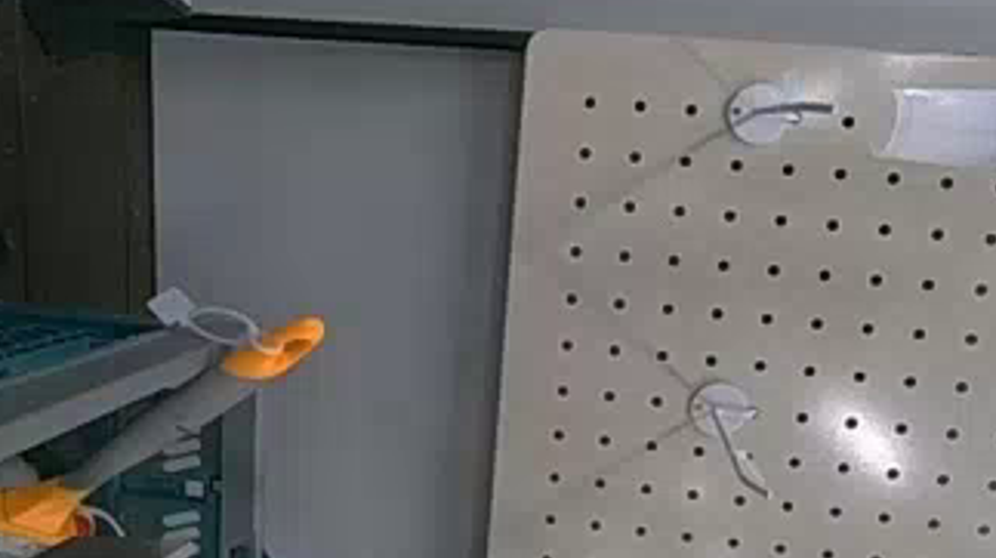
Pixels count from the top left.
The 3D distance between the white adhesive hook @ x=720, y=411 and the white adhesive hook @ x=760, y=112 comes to 175 mm.
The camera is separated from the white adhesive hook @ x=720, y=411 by 401 mm.
